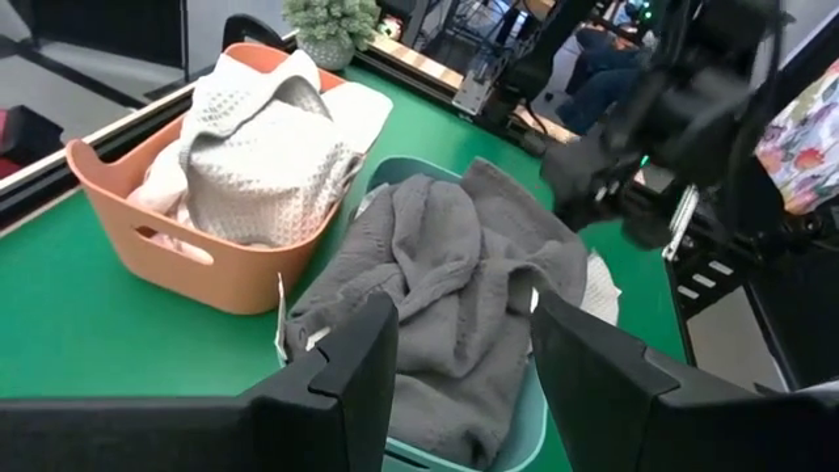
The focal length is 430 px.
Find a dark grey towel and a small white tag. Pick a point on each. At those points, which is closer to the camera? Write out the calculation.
Dark grey towel: pixel (452, 244), depth ~ 34.8 cm
Small white tag: pixel (281, 340), depth ~ 25.0 cm
Comparison: 25.0 < 34.8
Closer to the camera: small white tag
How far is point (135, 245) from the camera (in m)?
0.326
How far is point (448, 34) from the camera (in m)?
2.967
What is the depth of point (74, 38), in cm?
182.4
